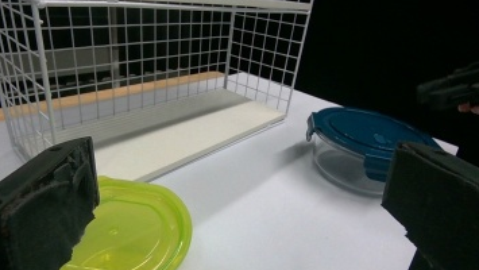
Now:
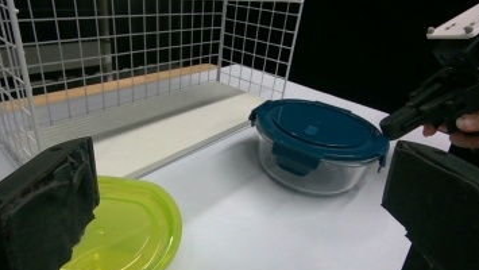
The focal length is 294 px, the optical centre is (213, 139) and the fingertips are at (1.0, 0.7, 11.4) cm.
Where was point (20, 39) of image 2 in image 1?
[43, 47]
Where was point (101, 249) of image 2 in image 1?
[113, 249]
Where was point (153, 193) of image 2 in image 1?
[163, 196]
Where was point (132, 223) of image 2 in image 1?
[143, 225]
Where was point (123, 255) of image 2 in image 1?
[134, 256]
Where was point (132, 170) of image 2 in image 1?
[143, 174]
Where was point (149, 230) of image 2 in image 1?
[159, 232]
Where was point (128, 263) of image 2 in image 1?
[140, 264]
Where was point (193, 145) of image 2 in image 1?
[202, 150]
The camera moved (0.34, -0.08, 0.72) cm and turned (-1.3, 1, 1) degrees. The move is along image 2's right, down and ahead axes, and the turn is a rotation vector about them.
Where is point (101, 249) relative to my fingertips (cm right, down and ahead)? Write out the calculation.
Same point in image 1: (113, 249)
Lens distortion: small
With the camera's turn undone = (113, 249) rotated by (1.3, -1, -1) degrees = (110, 244)
Shift in x = 110 - 101 = 9 px, too small to triangulate
Depth ≈ 18.1 cm
Right of the camera = (x - centre x) * depth / focal length = (101 - 213) * 18.1 / 294 = -6.9 cm
Down from the camera = (y - centre y) * depth / focal length = (249 - 139) * 18.1 / 294 = 6.8 cm
Offset = (right, down, depth) - fingertips = (-6.9, 6.8, 18.1) - (1.0, 0.7, 11.4) = (-7.9, 6.1, 6.7) cm
Would the fingertips close on that exact spot? no
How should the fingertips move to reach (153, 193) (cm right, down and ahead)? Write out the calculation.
Same point in image 1: (163, 196)
Lens distortion: small
With the camera's turn undone = (163, 196) rotated by (1.3, -1, -1) degrees = (159, 190)
Shift in x = 159 - 153 = 6 px, too small to triangulate
Depth ≈ 22.4 cm
Right of the camera = (x - centre x) * depth / focal length = (153 - 213) * 22.4 / 294 = -4.6 cm
Down from the camera = (y - centre y) * depth / focal length = (193 - 139) * 22.4 / 294 = 4.1 cm
Offset = (right, down, depth) - fingertips = (-4.6, 4.1, 22.4) - (1.0, 0.7, 11.4) = (-5.6, 3.4, 11.0) cm
Would the fingertips close on that exact spot? no
